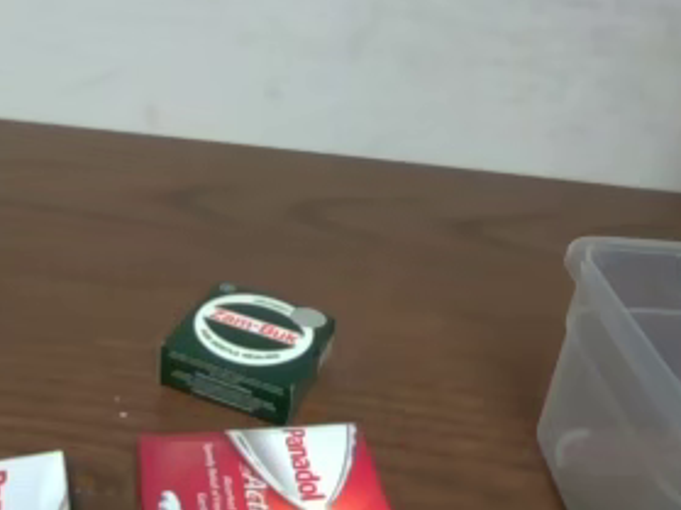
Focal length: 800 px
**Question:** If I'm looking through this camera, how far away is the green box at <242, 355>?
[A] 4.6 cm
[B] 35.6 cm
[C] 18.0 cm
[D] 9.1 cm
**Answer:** B

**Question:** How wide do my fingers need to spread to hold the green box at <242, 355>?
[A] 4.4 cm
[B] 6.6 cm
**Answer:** B

